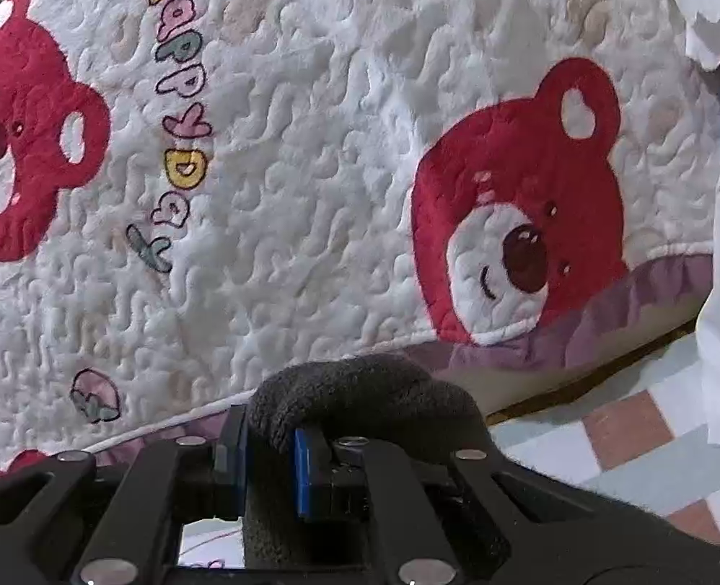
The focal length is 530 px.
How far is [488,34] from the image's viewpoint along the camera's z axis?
329 mm

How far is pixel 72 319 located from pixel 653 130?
53.0 centimetres

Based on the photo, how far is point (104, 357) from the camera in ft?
1.540

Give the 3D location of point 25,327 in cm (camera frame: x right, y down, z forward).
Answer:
(-33.3, 3.6, 46.1)

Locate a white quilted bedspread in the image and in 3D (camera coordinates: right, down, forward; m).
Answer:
(312, 99), at (-0.031, -0.138, 0.365)

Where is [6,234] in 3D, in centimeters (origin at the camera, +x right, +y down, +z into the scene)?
(-32.9, -5.6, 42.3)

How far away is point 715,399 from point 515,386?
19.0 cm

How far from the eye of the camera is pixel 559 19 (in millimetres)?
326

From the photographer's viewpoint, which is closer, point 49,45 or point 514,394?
point 49,45

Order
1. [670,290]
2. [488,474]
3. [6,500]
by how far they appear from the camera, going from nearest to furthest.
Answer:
[6,500]
[488,474]
[670,290]

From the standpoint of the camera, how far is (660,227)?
402mm

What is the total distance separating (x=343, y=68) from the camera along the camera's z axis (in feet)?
1.150

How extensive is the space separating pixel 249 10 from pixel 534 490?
365mm

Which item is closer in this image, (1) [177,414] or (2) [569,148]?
(2) [569,148]

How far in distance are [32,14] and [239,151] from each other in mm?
237

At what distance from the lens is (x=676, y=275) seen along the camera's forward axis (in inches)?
16.50

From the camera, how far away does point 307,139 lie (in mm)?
380

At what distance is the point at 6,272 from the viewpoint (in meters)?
0.437
